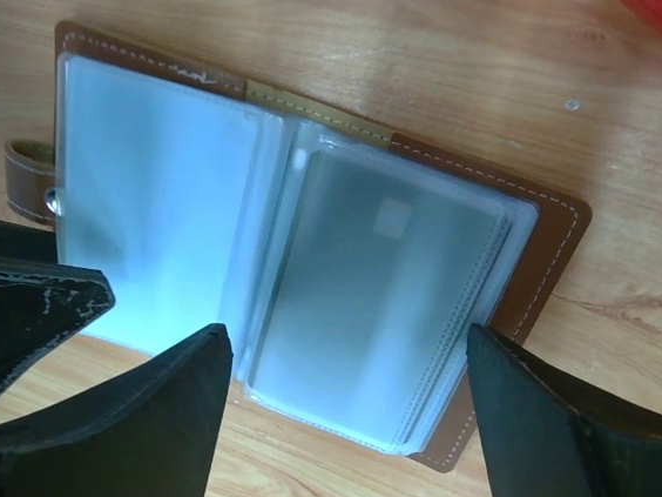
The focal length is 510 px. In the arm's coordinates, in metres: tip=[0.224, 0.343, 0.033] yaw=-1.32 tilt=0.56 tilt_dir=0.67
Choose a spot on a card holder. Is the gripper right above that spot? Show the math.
Card holder: at (269, 217)
Where the gripper would land: (336, 329)
Gap right in the picture: about -0.019 m
Gap up in the picture: about 0.035 m
Picture right, in the arm's axes = (cos(yaw), sin(yaw)) = (cos(-1.32), sin(-1.32)) = (0.248, -0.969)
Picture up, in the arm's axes = (-sin(yaw), cos(yaw)) = (0.969, 0.248)
Move = gap right * picture right + gap up * picture up = -0.019 * (0.248, -0.969) + 0.035 * (0.969, 0.248) = (0.029, 0.027) m
New position = tip + move = (0.224, 0.343) + (0.029, 0.027) = (0.253, 0.370) m
Length of the move = sqrt(0.029^2 + 0.027^2) = 0.040 m
Lined up (within 0.02 m)? 0.040 >= 0.02, so no
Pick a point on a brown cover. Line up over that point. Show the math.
Brown cover: at (563, 212)
Where the gripper would land: (336, 329)
Gap right in the picture: about 0.062 m
Gap up in the picture: about 0.037 m
Picture right, in the arm's axes = (cos(yaw), sin(yaw)) = (cos(-1.32), sin(-1.32)) = (0.248, -0.969)
Picture up, in the arm's axes = (-sin(yaw), cos(yaw)) = (0.969, 0.248)
Move = gap right * picture right + gap up * picture up = 0.062 * (0.248, -0.969) + 0.037 * (0.969, 0.248) = (0.051, -0.051) m
New position = tip + move = (0.224, 0.343) + (0.051, -0.051) = (0.275, 0.292) m
Length of the move = sqrt(0.051^2 + (-0.051)^2) = 0.072 m
Lined up already (within 0.02 m)? 0.072 >= 0.02, so no
